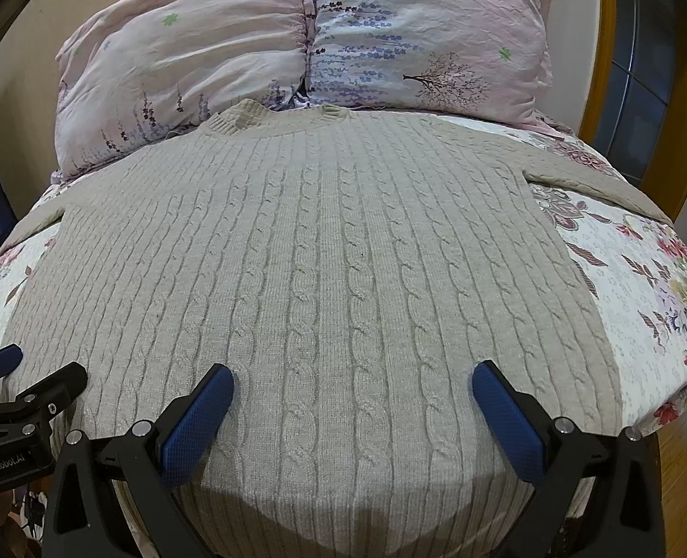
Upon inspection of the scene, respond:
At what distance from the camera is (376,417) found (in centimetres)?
9.8

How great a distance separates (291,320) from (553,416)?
0.12 metres

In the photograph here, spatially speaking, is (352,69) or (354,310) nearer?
(354,310)

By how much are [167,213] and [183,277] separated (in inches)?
3.47

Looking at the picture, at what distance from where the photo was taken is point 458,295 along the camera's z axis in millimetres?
136

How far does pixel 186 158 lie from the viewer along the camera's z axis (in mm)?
281

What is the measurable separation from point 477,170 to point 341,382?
22.1 centimetres

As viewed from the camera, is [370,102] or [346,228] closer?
[346,228]

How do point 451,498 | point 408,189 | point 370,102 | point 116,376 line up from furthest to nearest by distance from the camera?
point 370,102 > point 408,189 > point 116,376 > point 451,498

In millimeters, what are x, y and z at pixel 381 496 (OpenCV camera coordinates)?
(12, 75, 78)

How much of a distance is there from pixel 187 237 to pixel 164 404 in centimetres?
11.6

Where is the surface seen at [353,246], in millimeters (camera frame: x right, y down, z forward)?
(6, -18, 161)

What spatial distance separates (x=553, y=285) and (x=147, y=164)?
1.444ft

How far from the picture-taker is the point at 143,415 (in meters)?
0.09

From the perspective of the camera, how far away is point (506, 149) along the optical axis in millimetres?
285

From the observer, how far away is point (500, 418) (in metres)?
0.08

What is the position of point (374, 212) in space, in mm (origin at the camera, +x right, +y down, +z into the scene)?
(19, -42, 182)

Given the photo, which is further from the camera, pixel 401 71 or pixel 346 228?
pixel 401 71

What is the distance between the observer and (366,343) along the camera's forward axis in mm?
120

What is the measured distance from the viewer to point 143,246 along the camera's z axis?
0.17m

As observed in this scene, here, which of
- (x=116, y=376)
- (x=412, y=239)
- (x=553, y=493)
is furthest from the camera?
(x=412, y=239)

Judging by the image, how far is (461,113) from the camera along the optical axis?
0.40 metres

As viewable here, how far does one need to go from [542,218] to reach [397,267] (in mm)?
135
